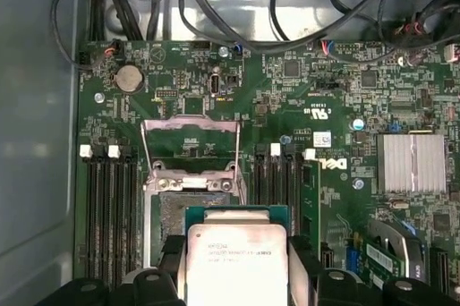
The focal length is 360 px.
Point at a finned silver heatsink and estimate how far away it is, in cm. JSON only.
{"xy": [412, 158], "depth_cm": 25.2}
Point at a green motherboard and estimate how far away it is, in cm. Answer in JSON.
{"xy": [306, 107], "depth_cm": 26.7}
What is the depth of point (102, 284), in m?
0.104
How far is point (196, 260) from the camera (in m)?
0.152
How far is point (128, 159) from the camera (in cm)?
25.6
